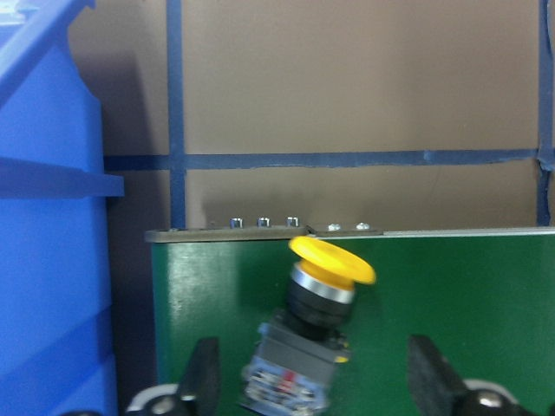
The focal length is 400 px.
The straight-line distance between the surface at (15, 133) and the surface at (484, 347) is 23.4 cm.
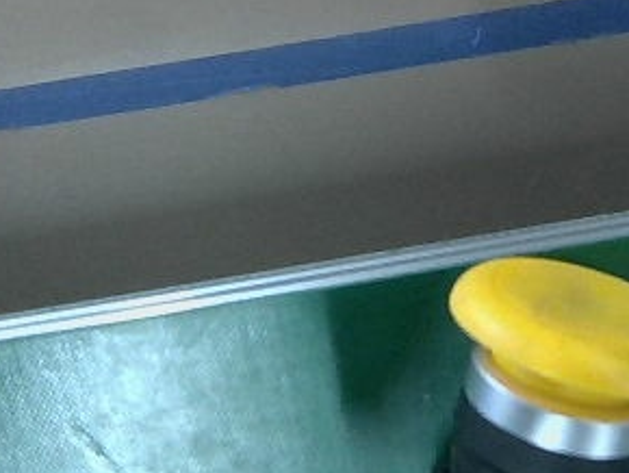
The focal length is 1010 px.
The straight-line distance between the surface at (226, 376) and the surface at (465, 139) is 8.8 cm.
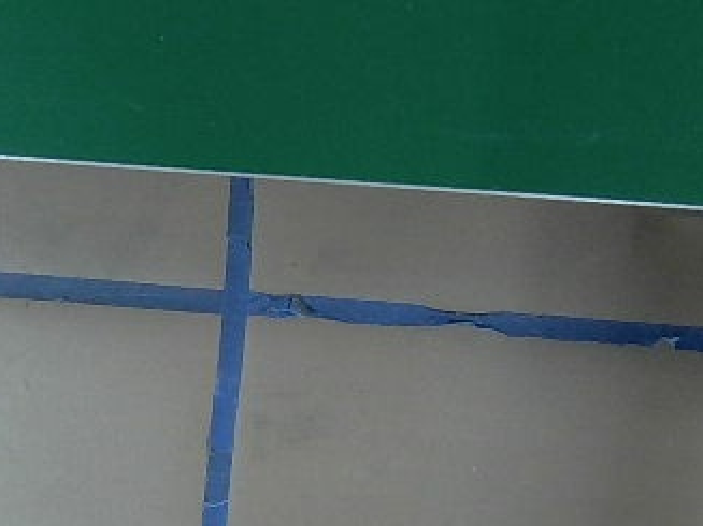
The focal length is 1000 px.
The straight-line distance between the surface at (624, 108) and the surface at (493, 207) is 8.2 cm.
